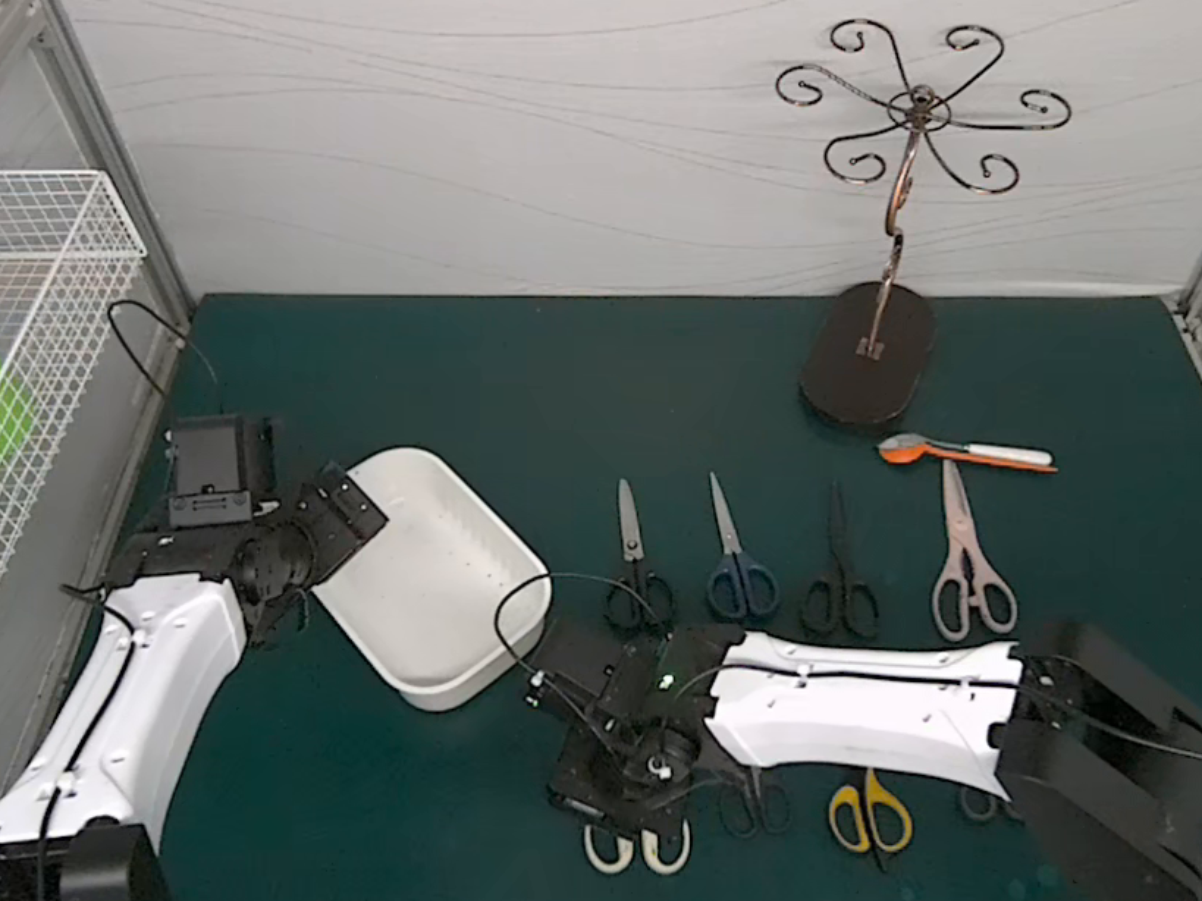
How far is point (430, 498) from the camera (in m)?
1.05
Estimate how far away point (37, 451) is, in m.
0.68
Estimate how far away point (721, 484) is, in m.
1.08
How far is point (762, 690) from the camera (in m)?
0.60
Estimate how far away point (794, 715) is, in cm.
58.0
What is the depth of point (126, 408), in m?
1.17
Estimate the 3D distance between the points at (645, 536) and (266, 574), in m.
0.46
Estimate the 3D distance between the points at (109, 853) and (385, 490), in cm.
61.1
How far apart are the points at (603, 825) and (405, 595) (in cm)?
32.5
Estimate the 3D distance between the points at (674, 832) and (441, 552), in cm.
37.3
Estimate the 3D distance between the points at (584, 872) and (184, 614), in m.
0.42
